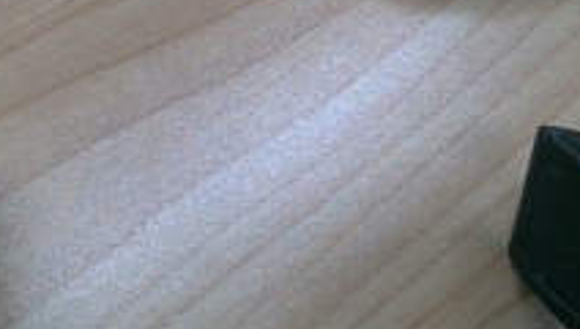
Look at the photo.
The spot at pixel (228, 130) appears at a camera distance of 106mm.
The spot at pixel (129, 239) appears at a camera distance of 96mm.
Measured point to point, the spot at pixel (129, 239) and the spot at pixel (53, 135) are 24mm apart.
